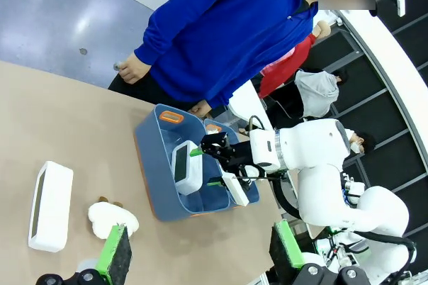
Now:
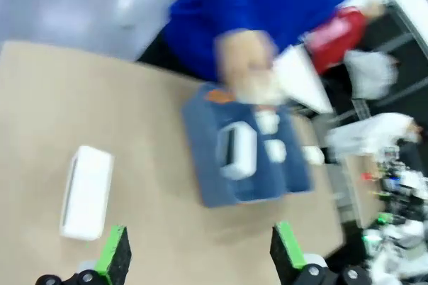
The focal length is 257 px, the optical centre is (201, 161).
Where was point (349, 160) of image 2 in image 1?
[295, 174]
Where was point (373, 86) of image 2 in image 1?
[318, 104]
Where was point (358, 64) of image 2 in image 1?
[305, 83]
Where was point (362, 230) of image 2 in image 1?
[312, 240]
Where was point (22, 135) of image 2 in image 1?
out of view
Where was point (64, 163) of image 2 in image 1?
[29, 178]
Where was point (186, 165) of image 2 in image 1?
[140, 181]
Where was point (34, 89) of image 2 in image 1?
[0, 106]
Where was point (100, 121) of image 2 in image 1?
[61, 139]
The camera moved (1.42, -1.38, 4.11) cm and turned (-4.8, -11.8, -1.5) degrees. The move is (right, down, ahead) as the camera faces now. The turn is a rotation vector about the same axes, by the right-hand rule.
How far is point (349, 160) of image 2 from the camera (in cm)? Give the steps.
Match in image 1: (295, 174)
Lens distortion: too large to triangulate
Depth by eye ≈ 184.4 cm
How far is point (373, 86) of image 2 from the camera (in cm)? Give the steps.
Match in image 1: (318, 104)
Lens distortion: too large to triangulate
Depth by eye ≈ 255.2 cm
